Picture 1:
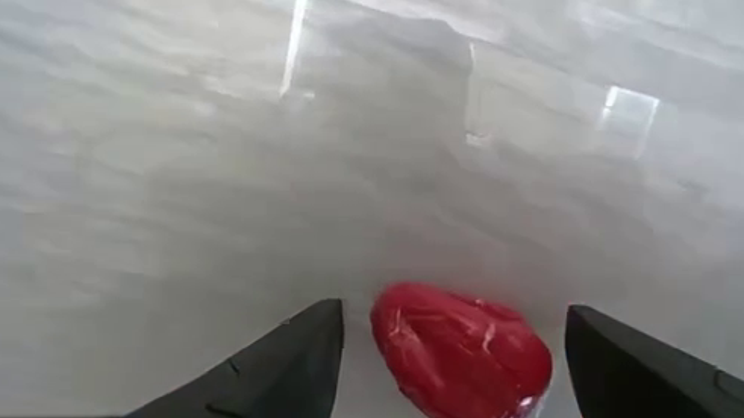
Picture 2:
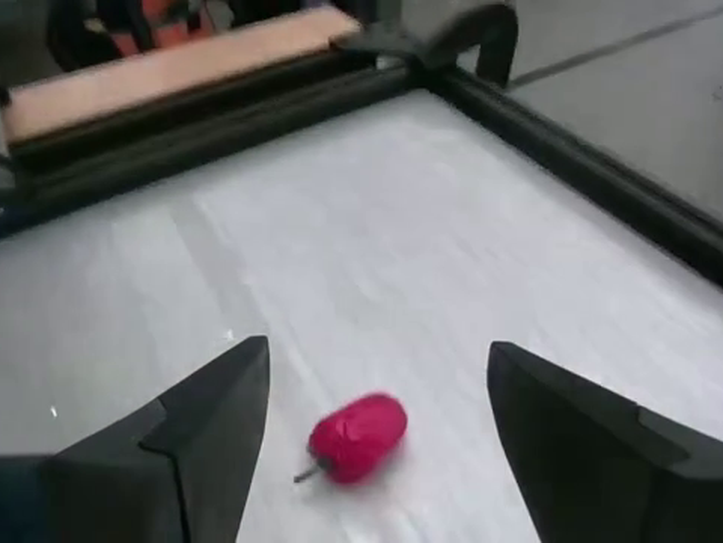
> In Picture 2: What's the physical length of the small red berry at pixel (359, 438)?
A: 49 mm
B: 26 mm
A: 49 mm
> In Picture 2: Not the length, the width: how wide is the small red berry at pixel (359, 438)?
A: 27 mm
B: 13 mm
A: 27 mm
